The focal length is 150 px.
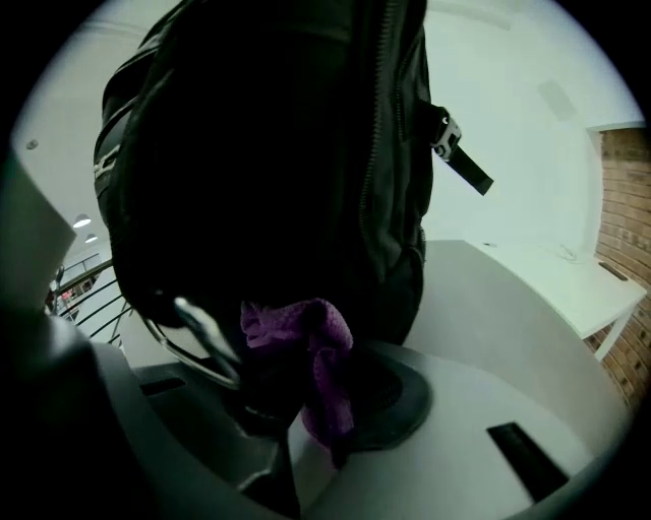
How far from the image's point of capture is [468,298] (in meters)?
0.245

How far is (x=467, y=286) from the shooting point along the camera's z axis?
0.278m

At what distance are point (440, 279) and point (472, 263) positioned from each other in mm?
170

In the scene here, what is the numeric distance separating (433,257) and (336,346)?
502mm

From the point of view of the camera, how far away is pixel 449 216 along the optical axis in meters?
0.564

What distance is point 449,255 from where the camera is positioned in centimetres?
44.5

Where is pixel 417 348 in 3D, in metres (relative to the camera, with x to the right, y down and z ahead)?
(0.124, 0.122, 0.182)

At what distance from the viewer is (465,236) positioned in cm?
55.7

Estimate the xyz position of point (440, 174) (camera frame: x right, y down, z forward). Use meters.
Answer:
(0.478, -0.377, 0.518)

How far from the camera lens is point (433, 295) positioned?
282 mm

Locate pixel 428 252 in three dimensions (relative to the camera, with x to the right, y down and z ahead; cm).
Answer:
(35.7, -3.5, 49.5)

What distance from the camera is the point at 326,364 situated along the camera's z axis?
0.293 feet

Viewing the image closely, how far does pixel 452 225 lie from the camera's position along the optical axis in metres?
0.570

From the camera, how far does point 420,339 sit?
19.4cm
